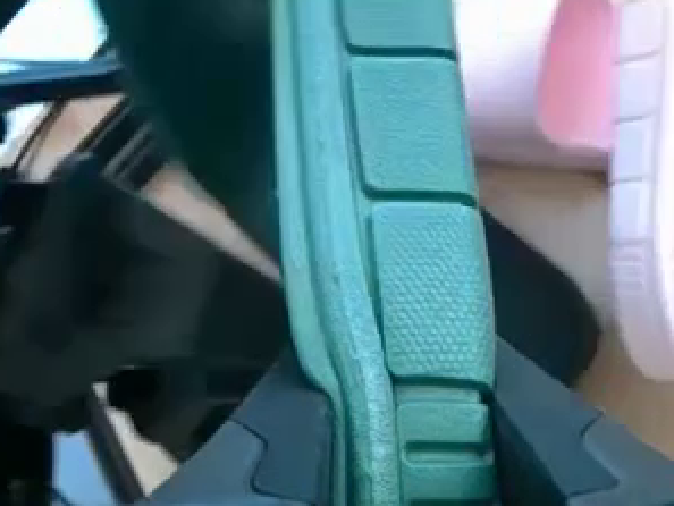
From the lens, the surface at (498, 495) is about 3 inches away.
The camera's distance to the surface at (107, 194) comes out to 6 inches.
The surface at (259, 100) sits 6 inches from the camera.
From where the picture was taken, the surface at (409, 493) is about 3 inches away.
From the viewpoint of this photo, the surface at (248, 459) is 3 inches away.
